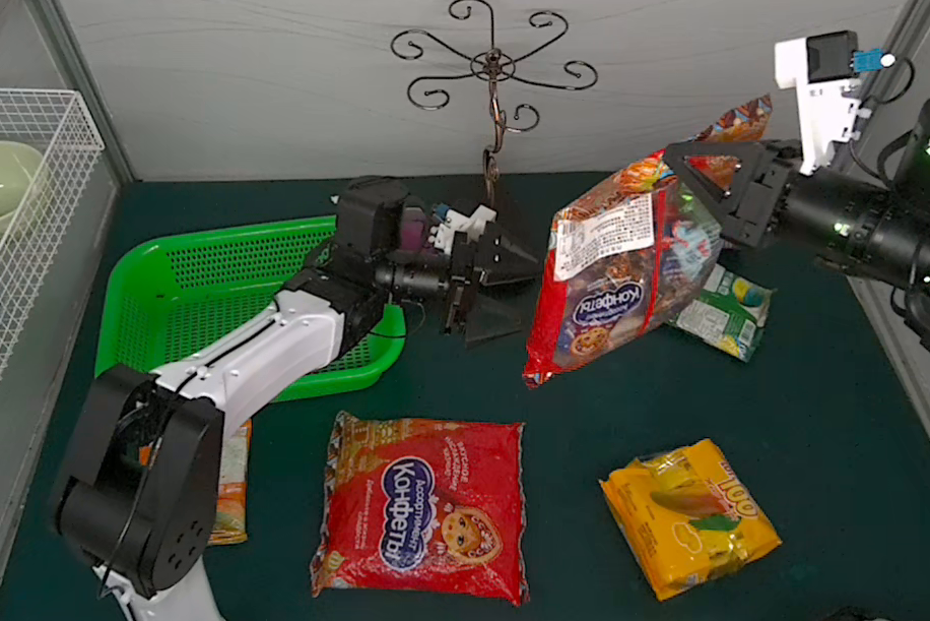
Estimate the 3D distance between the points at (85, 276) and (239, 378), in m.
0.699
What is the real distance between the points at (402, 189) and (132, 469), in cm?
34.3
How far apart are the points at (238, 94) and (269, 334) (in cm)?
64.4
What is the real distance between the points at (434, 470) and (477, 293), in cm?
26.7
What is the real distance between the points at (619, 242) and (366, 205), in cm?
23.1
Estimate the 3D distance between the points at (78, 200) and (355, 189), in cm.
30.5
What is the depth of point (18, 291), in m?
0.670
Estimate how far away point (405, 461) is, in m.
0.868
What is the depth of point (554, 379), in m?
0.702
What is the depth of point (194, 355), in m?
0.544
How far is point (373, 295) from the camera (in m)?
0.698
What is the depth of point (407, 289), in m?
0.741
